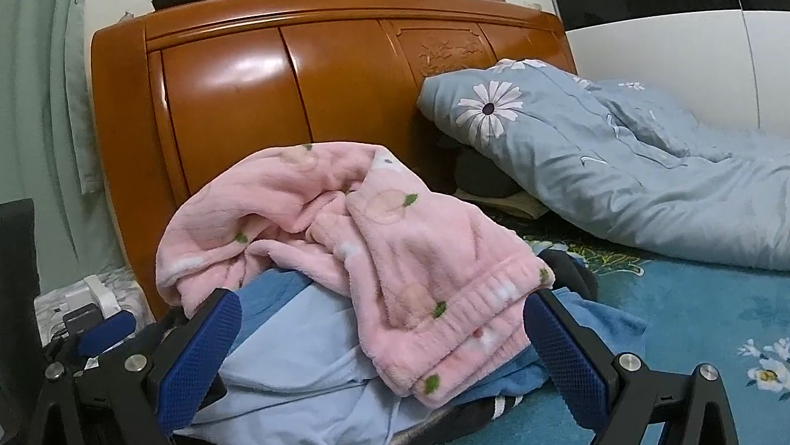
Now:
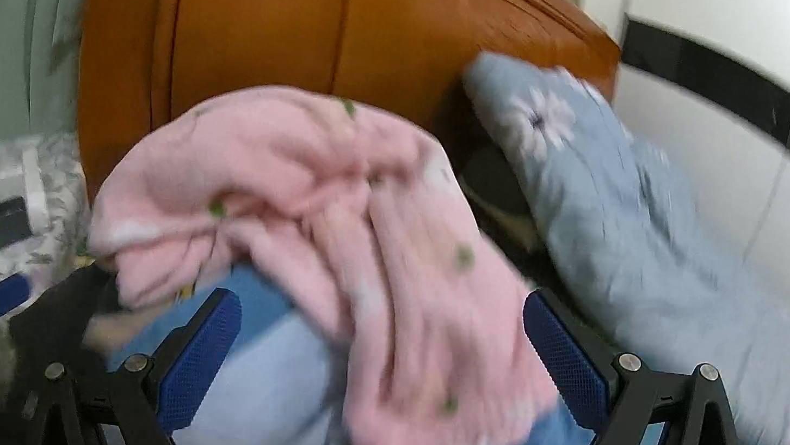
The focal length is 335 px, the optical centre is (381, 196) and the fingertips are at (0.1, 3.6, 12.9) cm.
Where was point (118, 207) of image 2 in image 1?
[172, 250]
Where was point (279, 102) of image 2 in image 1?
[259, 157]
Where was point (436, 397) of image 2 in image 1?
[426, 305]
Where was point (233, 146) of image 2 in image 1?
[236, 188]
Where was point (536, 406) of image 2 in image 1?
[517, 287]
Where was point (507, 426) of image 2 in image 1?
[500, 312]
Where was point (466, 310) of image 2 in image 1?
[416, 227]
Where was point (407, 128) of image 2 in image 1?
[355, 145]
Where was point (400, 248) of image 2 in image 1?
[364, 213]
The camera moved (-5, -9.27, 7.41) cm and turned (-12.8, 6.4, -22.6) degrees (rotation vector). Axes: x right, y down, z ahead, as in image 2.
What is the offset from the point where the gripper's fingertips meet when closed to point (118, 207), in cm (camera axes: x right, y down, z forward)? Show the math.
Same point in image 1: (172, 250)
Lens distortion: too large to triangulate
Depth by eye ≈ 15.7 cm
Right of the camera ≈ -16.0 cm
Down from the camera ≈ 0.7 cm
Offset = (right, down, depth) - fingertips = (-16.0, 0.7, 15.7) - (0.1, 3.6, 12.9) = (-16.1, -2.9, 2.8) cm
Is that point where the fingertips would close? no
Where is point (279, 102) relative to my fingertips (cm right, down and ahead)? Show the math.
Same point in image 1: (259, 157)
Lens distortion: small
Corrected for the turn = (259, 157) rotated by (12.8, -6.4, 22.6) degrees = (248, 17)
Shift in y = 17 - 102 = -85 px
Pixels from centre = 17 - 196 = -179 px
Depth = (focal length · move down - pixels from centre · move ahead) / shift = (335 · (-9.27) - (-179) · 7.41) / (-85) = (-3105.45 - (-1326.39)) / (-85) = -1779.06 / (-85) = 20.9 cm
Right of the camera ≈ -6.8 cm
Down from the camera ≈ -6.2 cm
Offset = (right, down, depth) - fingertips = (-6.8, -6.2, 20.9) - (0.1, 3.6, 12.9) = (-6.9, -9.8, 8.0) cm
Is that point where the fingertips would close? no
